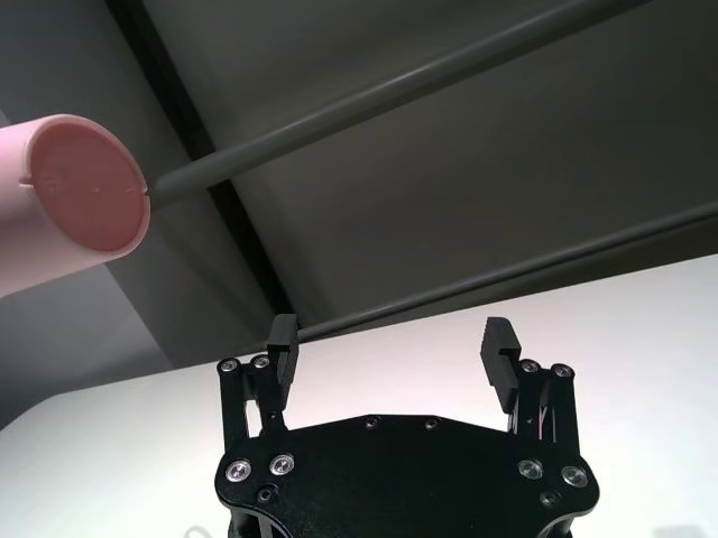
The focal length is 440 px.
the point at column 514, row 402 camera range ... 14.2cm
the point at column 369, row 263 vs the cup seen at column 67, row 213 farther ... The point at column 369, row 263
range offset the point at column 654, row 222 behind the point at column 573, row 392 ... 58.2cm
